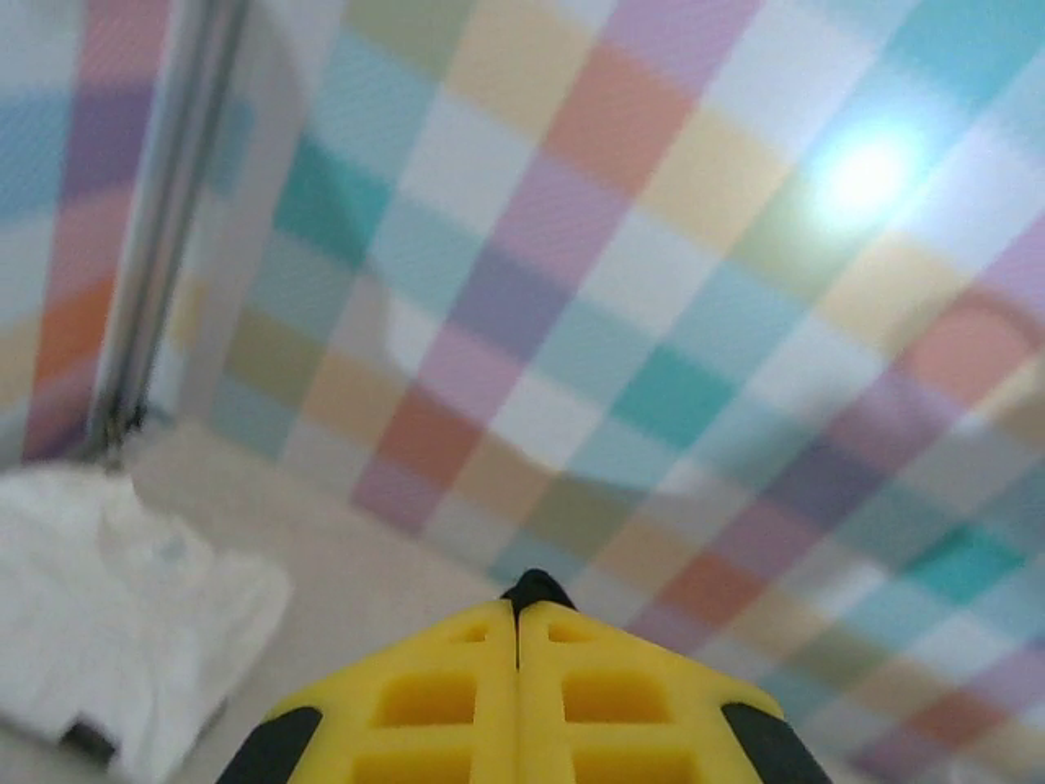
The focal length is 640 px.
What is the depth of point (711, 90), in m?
0.463
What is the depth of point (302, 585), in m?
0.600
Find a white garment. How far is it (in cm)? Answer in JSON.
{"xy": [133, 628], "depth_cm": 45.3}
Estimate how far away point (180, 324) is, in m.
0.627
